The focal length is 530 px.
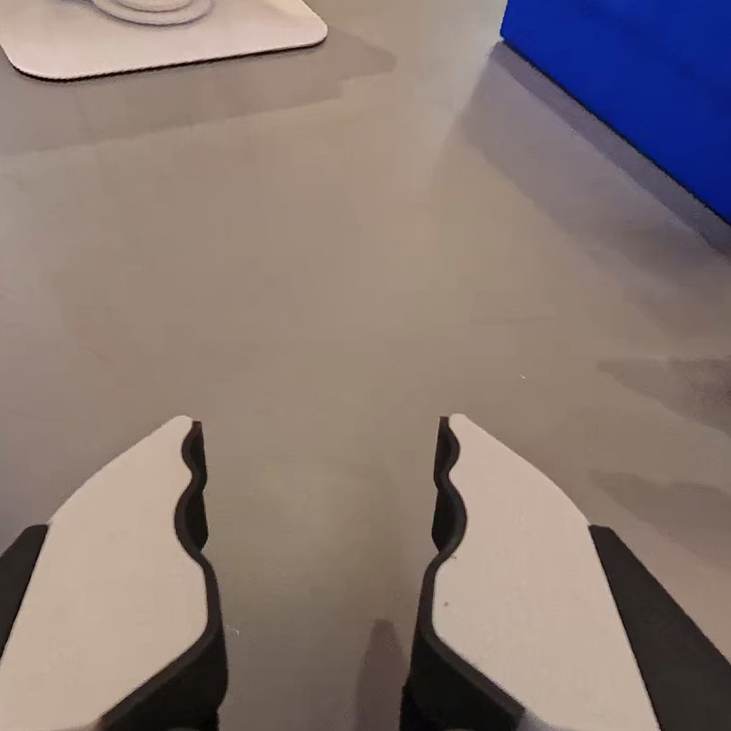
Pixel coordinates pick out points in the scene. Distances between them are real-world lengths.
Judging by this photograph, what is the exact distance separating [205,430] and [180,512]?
13.1 cm

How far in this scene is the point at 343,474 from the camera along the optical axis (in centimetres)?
21.2

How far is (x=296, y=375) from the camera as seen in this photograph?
0.788 ft

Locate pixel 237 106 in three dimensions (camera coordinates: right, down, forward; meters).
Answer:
(-0.085, -0.161, 0.370)

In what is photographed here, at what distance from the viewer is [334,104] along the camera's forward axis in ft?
1.288

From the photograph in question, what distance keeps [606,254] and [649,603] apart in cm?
29.7

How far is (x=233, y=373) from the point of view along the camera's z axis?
234mm

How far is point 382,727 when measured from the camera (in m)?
0.154

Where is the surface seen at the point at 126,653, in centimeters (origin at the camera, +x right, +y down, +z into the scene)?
(-3.1, 3.7, 6.1)

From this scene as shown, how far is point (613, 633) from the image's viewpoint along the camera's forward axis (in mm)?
69

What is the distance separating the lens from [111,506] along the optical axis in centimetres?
8.8

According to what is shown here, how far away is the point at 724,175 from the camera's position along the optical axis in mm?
376

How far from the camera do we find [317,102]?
0.391 metres

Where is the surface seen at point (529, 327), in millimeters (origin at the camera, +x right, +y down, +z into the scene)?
(82, -16, 287)
